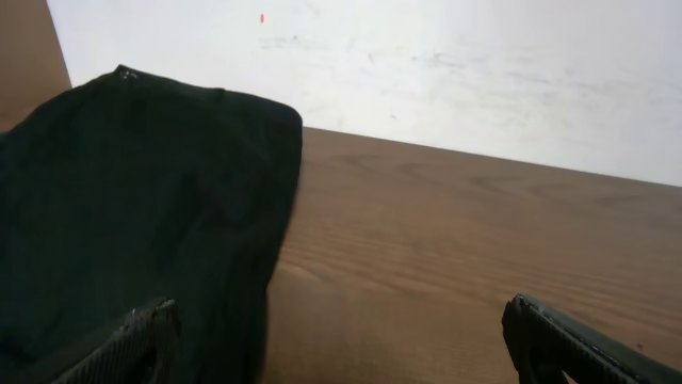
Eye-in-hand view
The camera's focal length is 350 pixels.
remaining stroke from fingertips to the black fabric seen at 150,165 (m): 0.212
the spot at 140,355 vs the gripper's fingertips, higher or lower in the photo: lower
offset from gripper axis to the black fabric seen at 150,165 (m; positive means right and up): (-0.171, -0.040)
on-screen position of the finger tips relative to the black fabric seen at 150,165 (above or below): below
